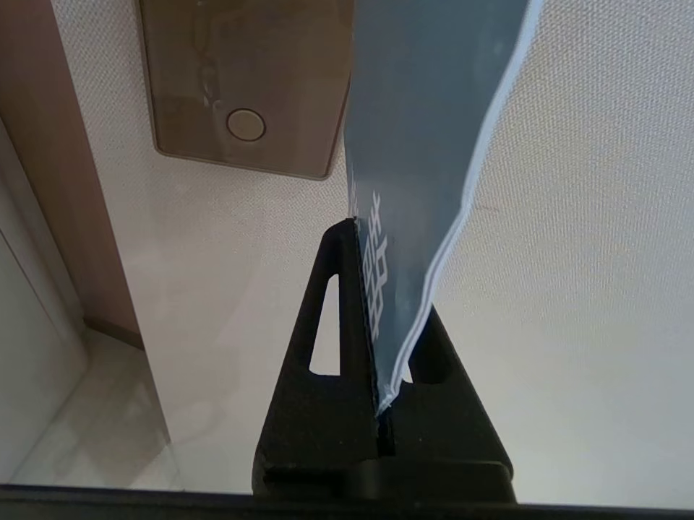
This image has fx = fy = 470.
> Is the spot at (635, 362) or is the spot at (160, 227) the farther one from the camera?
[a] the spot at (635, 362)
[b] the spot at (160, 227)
a
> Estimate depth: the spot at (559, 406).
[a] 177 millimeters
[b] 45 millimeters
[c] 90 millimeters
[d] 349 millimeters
d
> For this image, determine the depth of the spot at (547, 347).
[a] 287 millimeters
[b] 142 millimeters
a
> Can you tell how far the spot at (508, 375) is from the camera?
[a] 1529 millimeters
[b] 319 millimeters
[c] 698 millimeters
b
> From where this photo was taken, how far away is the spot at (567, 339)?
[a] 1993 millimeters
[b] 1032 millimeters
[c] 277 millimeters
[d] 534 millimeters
c
